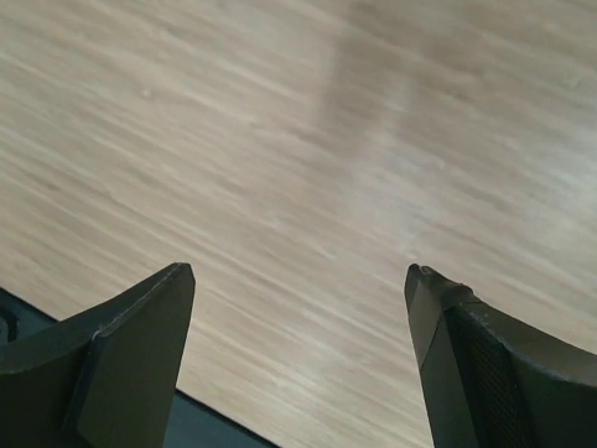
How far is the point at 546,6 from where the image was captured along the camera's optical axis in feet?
0.643

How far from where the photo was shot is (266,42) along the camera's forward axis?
24.1 cm

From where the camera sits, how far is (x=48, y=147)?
0.314 metres

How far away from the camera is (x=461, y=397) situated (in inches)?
3.99

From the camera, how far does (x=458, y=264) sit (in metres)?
0.252

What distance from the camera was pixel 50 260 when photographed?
1.165 feet

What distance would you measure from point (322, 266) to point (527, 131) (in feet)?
0.422

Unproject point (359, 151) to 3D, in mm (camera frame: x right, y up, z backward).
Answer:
(31, 37, -247)

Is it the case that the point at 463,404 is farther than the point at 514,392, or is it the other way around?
the point at 463,404

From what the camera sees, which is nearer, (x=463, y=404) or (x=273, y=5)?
(x=463, y=404)

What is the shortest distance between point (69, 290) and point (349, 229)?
0.224 metres

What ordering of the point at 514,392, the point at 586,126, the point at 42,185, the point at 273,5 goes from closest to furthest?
the point at 514,392
the point at 586,126
the point at 273,5
the point at 42,185

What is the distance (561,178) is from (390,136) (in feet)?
0.266

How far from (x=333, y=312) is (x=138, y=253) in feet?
0.447

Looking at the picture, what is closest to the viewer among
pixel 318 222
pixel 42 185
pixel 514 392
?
pixel 514 392

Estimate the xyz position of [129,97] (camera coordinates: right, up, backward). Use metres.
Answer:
(-0.097, 0.073, -0.279)

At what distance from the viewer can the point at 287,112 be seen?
251 millimetres

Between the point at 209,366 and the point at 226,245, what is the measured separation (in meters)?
0.101

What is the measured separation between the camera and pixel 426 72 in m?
0.221

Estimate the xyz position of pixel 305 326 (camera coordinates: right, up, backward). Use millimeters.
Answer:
(4, -63, -301)

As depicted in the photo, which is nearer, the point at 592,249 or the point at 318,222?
the point at 592,249

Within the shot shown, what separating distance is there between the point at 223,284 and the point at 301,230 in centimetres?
6.9

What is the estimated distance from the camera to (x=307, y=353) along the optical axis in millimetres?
310
